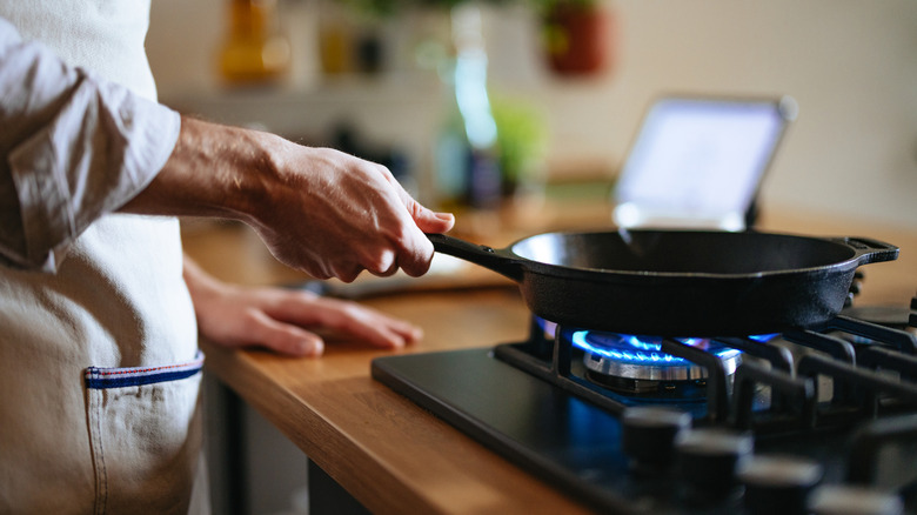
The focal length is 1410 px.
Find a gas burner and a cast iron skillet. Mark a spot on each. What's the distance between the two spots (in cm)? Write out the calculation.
Gas burner: pixel (649, 365), depth ≈ 107.2 cm
Cast iron skillet: pixel (678, 279), depth ≈ 100.6 cm
Offset in the image plane ≈ 6.7 cm
Depth offset = 107.2 − 100.6 = 6.6 cm
Straight-line distance = √(offset in the image plane² + depth offset²) = √(6.7² + 6.6²) = 9.4 cm
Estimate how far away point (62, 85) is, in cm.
97.9
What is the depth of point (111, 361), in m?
1.167
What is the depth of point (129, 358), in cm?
118.0
